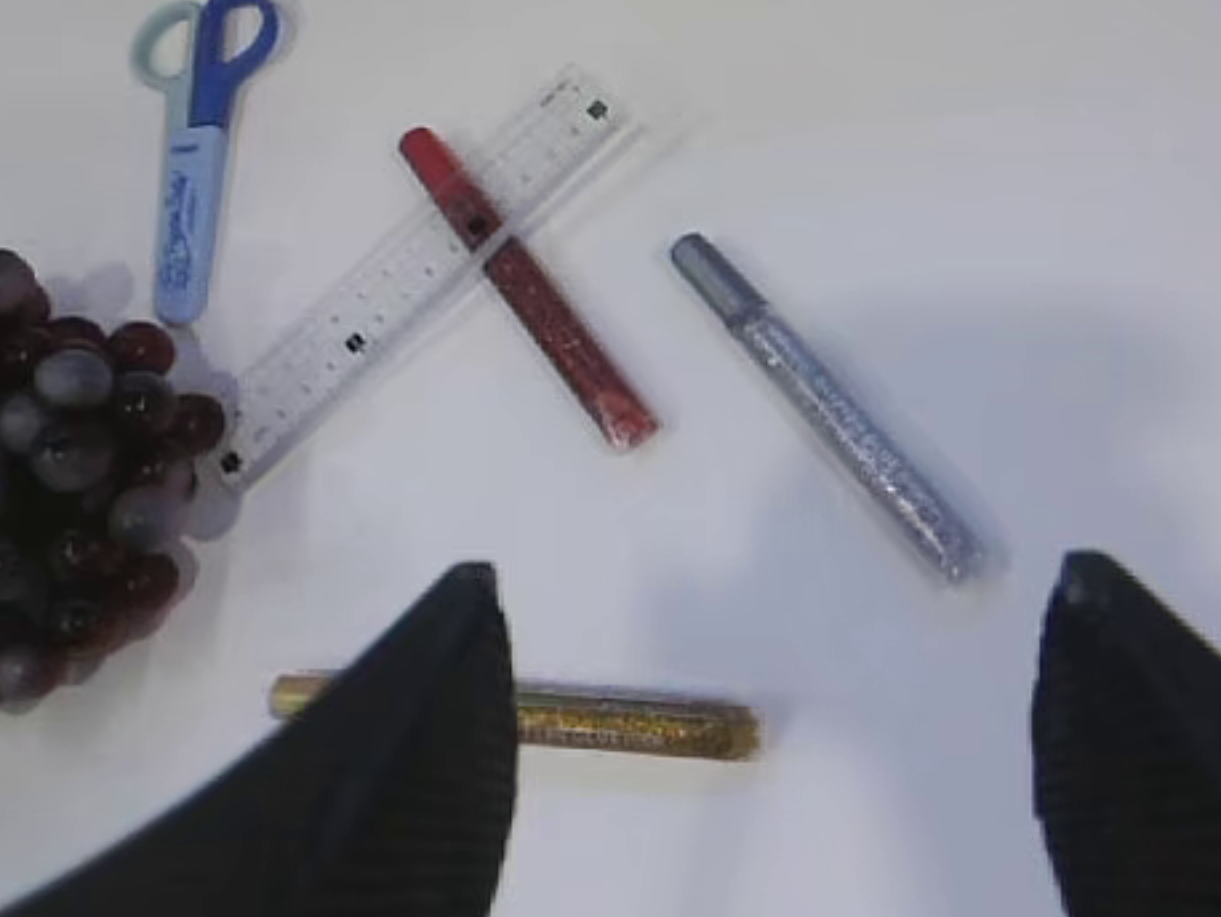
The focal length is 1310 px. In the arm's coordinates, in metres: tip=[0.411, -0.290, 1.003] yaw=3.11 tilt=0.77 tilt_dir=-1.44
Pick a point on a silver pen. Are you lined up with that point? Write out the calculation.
Silver pen: pixel (883, 470)
Where the gripper would land if it went straight down: (887, 703)
Error right in the picture ≈ 0.002 m
Error up in the picture ≈ 0.059 m
Picture right, in the arm's axes = (cos(yaw), sin(yaw)) = (cos(3.11), sin(3.11)) = (-1.000, 0.032)
Picture up, in the arm's axes = (-sin(yaw), cos(yaw)) = (-0.032, -1.000)
Move = error right × picture right + error up × picture up = 0.002 × (-1.000, 0.032) + 0.059 × (-0.032, -1.000) = (-0.004, -0.059) m
Goal = tip + move = (0.411, -0.290) + (-0.004, -0.059) = (0.407, -0.349) m
Length of the move = √((-0.004)² + (-0.059)²) = 0.059 m
Lined up (within 0.02 m)? 0.059 ≥ 0.02, so no
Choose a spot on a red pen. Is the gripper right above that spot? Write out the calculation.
Red pen: pixel (526, 289)
Where the gripper would land if it went straight down: (887, 703)
Error right in the picture ≈ -0.101 m
Error up in the picture ≈ 0.119 m
Picture right, in the arm's axes = (cos(yaw), sin(yaw)) = (cos(3.11), sin(3.11)) = (-1.000, 0.032)
Picture up, in the arm's axes = (-sin(yaw), cos(yaw)) = (-0.032, -1.000)
Move = error right × picture right + error up × picture up = -0.101 × (-1.000, 0.032) + 0.119 × (-0.032, -1.000) = (0.097, -0.122) m
Goal = tip + move = (0.411, -0.290) + (0.097, -0.122) = (0.508, -0.412) m
Length of the move = √(0.097² + (-0.122)²) = 0.156 m
Lined up (within 0.02 m)? 0.156 ≥ 0.02, so no
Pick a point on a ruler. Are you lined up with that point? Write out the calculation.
Ruler: pixel (574, 123)
Where the gripper would land if it went straight down: (887, 703)
Error right in the picture ≈ -0.086 m
Error up in the picture ≈ 0.168 m
Picture right, in the arm's axes = (cos(yaw), sin(yaw)) = (cos(3.11), sin(3.11)) = (-1.000, 0.032)
Picture up, in the arm's axes = (-sin(yaw), cos(yaw)) = (-0.032, -1.000)
Move = error right × picture right + error up × picture up = -0.086 × (-1.000, 0.032) + 0.168 × (-0.032, -1.000) = (0.081, -0.171) m
Goal = tip + move = (0.411, -0.290) + (0.081, -0.171) = (0.492, -0.461) m
Length of the move = √(0.081² + (-0.171)²) = 0.189 m
Lined up (within 0.02 m)? 0.189 ≥ 0.02, so no
